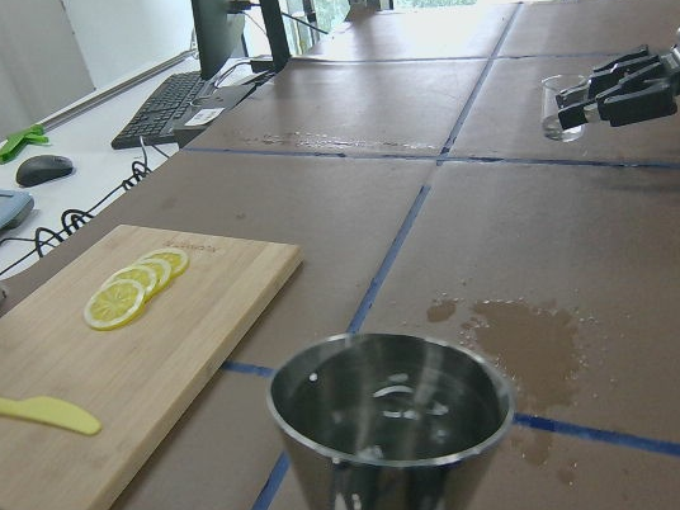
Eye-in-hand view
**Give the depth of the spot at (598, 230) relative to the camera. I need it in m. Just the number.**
0.570

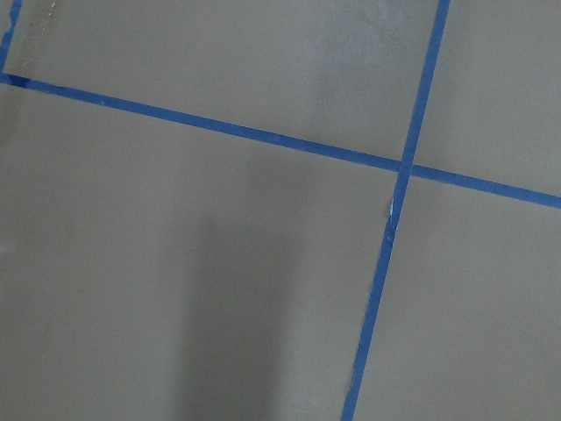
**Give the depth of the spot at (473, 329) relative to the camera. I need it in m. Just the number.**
0.350

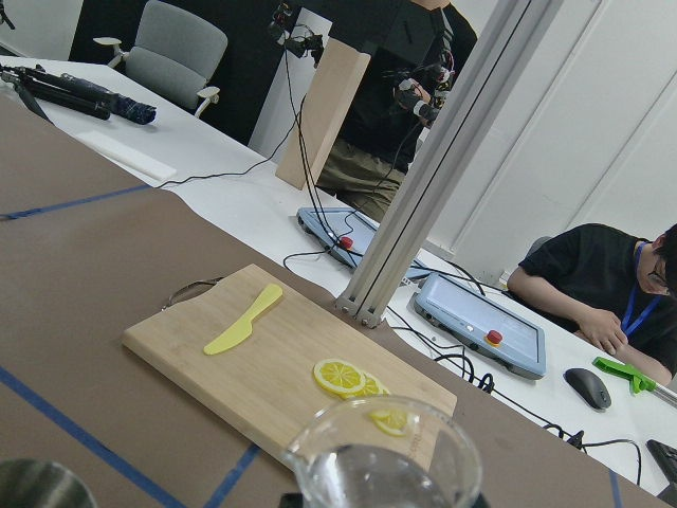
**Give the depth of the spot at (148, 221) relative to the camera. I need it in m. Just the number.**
0.702

